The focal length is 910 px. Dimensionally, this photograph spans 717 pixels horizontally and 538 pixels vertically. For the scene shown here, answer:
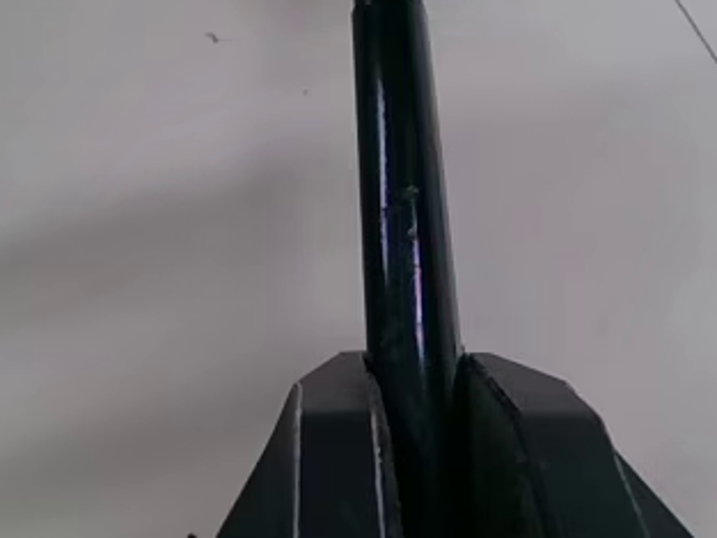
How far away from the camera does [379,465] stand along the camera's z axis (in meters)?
0.070

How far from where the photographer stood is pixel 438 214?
102mm

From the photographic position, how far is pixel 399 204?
0.101 metres

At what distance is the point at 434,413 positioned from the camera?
8.8 cm

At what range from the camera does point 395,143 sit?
0.105 meters

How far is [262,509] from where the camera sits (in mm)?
68

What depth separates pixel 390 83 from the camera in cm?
10.9

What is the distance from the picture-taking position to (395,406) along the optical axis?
0.292 ft

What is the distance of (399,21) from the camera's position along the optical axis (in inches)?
4.45

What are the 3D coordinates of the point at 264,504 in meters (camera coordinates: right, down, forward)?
(-0.007, 0.018, 0.068)
